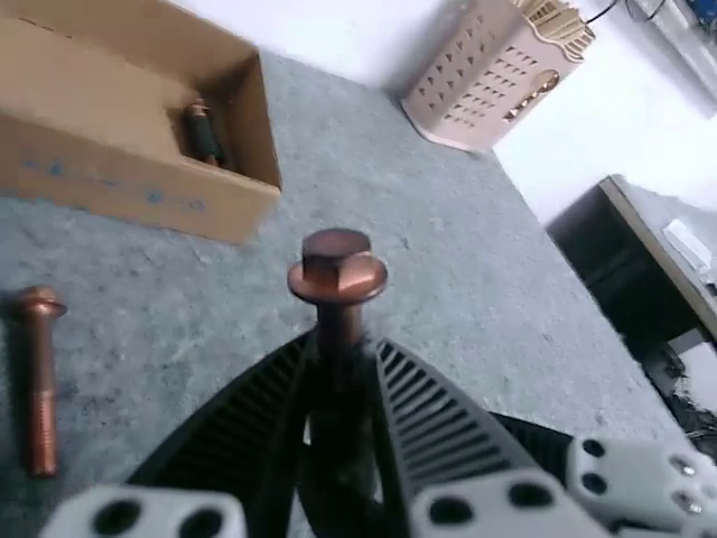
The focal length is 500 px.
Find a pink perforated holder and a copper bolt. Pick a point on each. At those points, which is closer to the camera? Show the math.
Pink perforated holder: at (493, 67), depth ≈ 53.3 cm
Copper bolt: at (337, 270), depth ≈ 10.2 cm
Depths: 10.2 < 53.3
Closer: copper bolt
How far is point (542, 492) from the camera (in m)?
0.075
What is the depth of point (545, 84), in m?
0.586
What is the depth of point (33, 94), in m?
0.280
